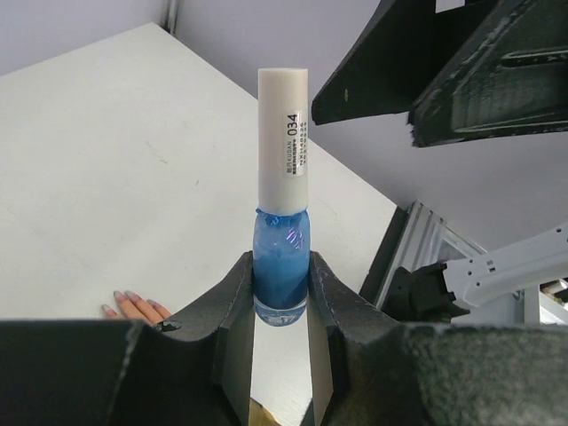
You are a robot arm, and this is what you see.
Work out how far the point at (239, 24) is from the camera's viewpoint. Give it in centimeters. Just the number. 74.8
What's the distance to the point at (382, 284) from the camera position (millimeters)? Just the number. 649
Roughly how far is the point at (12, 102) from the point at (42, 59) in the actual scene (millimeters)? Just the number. 114
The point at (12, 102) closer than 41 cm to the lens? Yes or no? No
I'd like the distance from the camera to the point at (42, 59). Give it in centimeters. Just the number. 60.4
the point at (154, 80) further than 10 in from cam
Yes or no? Yes
